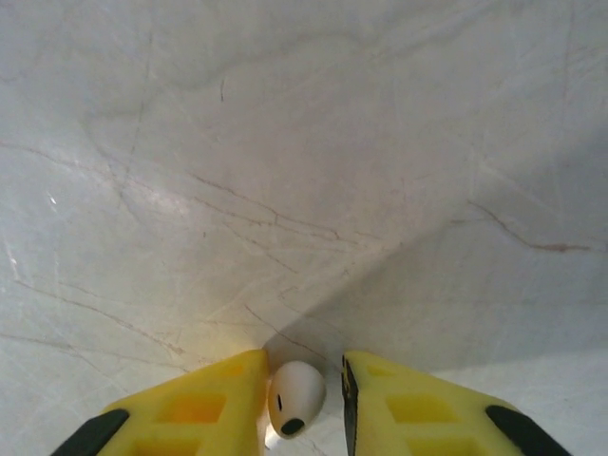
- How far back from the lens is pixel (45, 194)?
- 72 mm
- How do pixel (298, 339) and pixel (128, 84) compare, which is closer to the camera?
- pixel (128, 84)
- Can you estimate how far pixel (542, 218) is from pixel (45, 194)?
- 99 mm
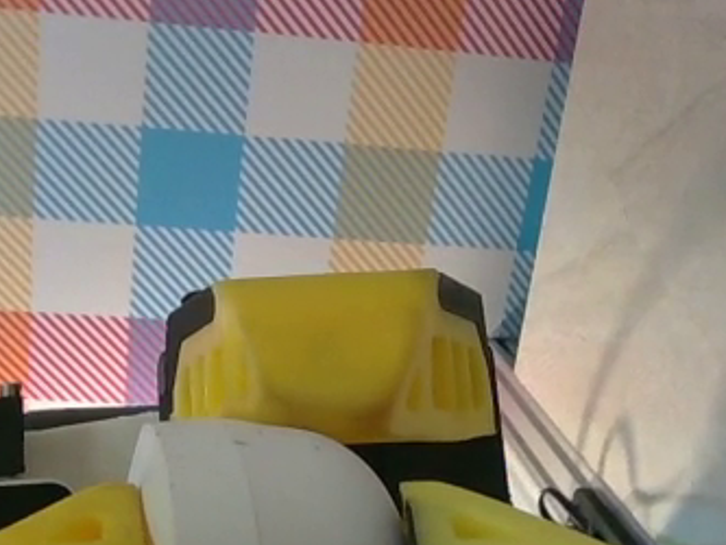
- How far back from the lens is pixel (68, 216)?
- 713 mm
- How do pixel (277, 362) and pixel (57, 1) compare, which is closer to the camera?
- pixel (277, 362)
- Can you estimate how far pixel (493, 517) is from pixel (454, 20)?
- 686 mm
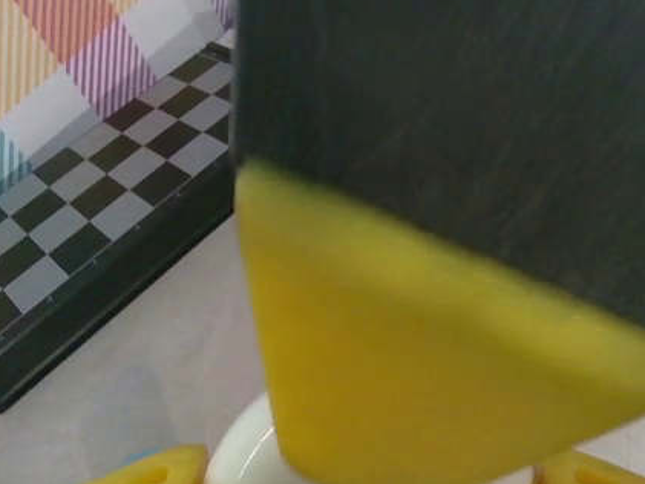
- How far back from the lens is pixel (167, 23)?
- 710 mm
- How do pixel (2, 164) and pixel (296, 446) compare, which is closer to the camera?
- pixel (296, 446)
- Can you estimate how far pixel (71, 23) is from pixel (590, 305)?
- 670 mm
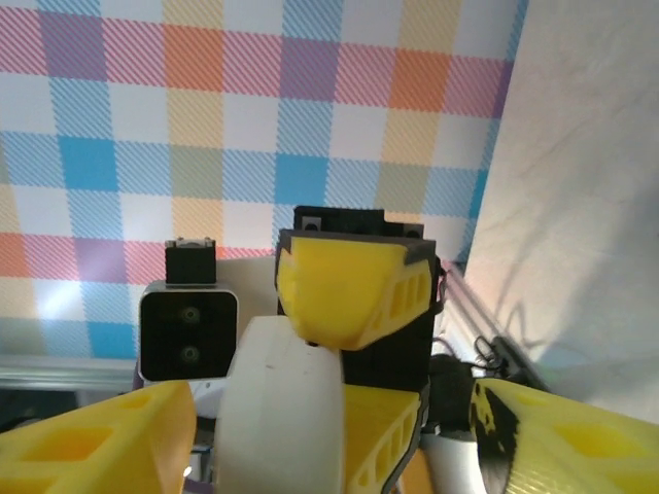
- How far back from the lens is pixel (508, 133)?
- 581 mm
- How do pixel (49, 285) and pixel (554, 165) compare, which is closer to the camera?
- pixel (554, 165)
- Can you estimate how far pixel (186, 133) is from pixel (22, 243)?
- 366 mm
